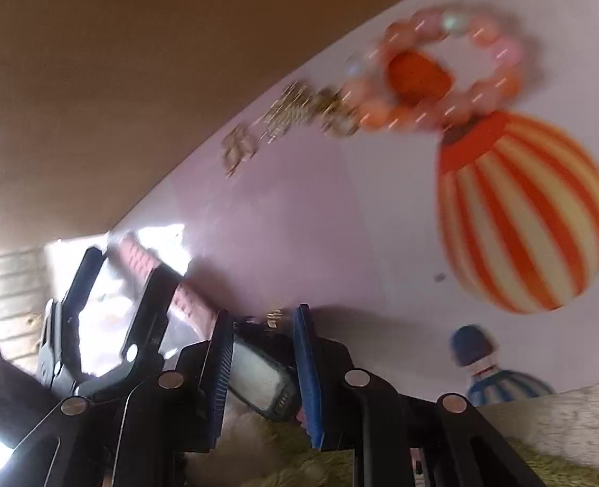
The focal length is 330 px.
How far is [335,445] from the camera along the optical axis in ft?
0.220

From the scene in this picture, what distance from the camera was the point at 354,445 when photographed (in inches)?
2.61

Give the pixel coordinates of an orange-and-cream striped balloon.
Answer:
(523, 213)

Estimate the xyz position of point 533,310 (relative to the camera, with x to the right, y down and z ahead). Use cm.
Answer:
(7.2, 2.0, 7.8)

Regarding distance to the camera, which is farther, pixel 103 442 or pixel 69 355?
pixel 69 355

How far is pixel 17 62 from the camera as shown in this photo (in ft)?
0.186

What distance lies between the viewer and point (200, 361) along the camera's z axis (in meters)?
0.089

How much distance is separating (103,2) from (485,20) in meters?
0.108

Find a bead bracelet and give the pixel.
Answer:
[438,71]

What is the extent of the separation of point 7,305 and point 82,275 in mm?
2274

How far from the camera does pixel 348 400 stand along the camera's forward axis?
0.076m

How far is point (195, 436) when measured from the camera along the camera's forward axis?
0.214 feet

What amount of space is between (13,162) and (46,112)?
0.040m

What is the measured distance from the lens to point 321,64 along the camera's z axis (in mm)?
107

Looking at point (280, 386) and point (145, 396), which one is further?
point (280, 386)

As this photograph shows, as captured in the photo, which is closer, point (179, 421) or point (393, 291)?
point (179, 421)

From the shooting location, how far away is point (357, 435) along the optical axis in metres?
0.067

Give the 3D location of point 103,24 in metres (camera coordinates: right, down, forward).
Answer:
(-0.053, -0.062, 0.063)

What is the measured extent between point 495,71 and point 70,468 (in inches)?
5.63
